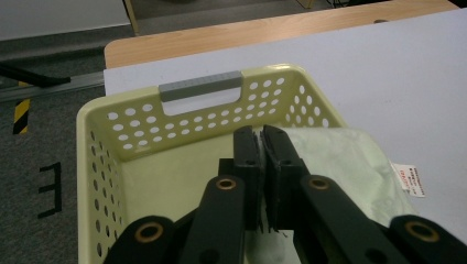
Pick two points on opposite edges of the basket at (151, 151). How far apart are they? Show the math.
True size ≈ 21.7 cm
Edges: (78, 191), (299, 68)
Size in the image = √((299 − 78)² + (191 − 68)²) = 253 px
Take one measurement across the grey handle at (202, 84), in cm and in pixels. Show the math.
True size ≈ 7.8 cm
Edges: (159, 94), (241, 77)
Size in the image = √((241 − 159)² + (94 − 77)²) = 84 px
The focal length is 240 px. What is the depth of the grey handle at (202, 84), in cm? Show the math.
Depth = focal length × true size ÷ size in the image = 240 × 7.8 ÷ 84 = 22.3 cm
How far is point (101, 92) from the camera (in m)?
1.114
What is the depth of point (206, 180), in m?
0.252
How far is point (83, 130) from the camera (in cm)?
18.3
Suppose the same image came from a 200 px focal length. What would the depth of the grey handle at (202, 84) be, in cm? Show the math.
Depth = focal length × true size ÷ size in the image = 200 × 7.8 ÷ 84 = 18.6 cm
